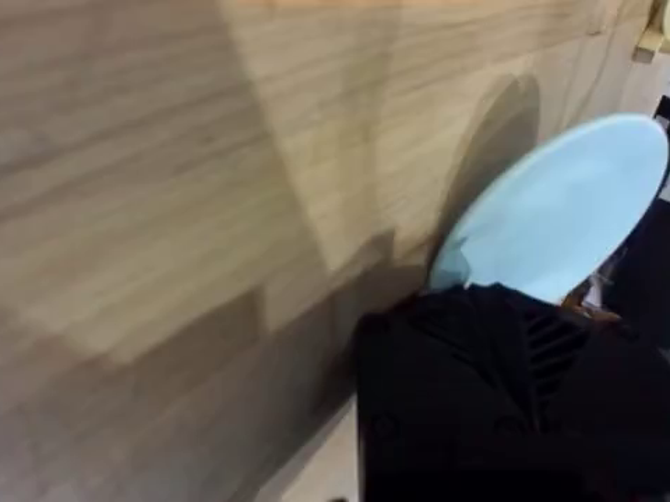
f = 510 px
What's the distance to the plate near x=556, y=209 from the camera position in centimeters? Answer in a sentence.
The plate near x=556, y=209 is at a depth of 19.0 cm.
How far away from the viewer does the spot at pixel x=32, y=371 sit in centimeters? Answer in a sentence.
Seen from the camera, the spot at pixel x=32, y=371 lies at a depth of 6.8 cm.
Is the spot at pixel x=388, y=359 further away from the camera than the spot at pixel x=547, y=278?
No.
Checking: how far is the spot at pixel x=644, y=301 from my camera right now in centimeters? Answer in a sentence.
In this image, the depth of the spot at pixel x=644, y=301 is roughly 211.5 cm.
